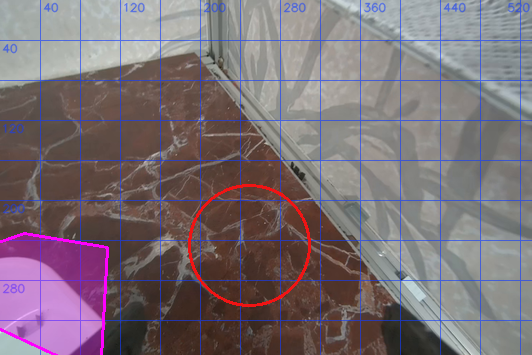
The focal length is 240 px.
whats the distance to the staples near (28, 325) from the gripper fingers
216 mm
